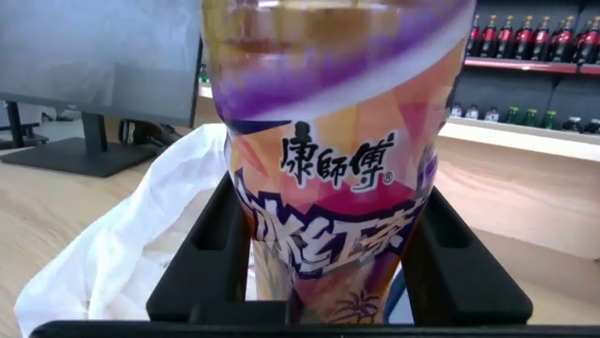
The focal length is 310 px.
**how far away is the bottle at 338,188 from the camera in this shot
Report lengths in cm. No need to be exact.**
Looks like 7 cm.

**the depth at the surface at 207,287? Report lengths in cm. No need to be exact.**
It's about 7 cm away.

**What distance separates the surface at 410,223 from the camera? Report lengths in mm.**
85 mm.

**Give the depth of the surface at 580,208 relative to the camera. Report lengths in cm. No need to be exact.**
That's 45 cm.

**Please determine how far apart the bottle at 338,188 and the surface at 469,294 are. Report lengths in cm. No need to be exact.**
Roughly 4 cm.

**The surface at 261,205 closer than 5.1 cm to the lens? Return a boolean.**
False

